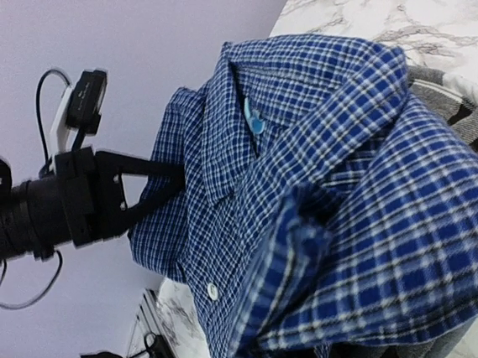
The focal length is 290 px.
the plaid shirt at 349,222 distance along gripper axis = 1.2 centimetres
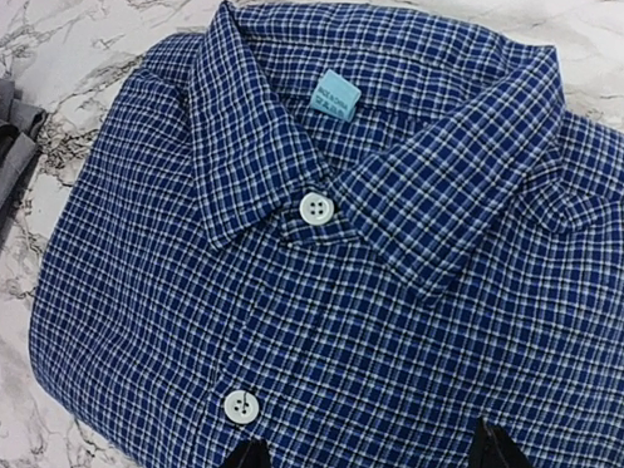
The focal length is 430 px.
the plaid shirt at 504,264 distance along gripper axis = 6.9 centimetres
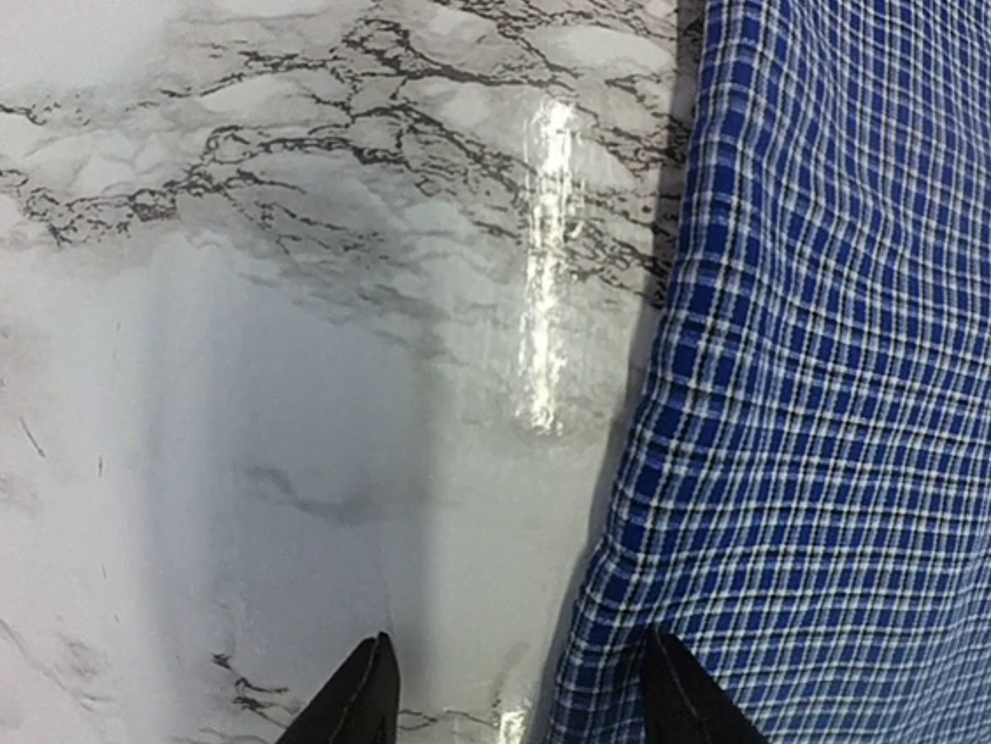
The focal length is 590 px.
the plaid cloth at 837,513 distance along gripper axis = 1.7 centimetres
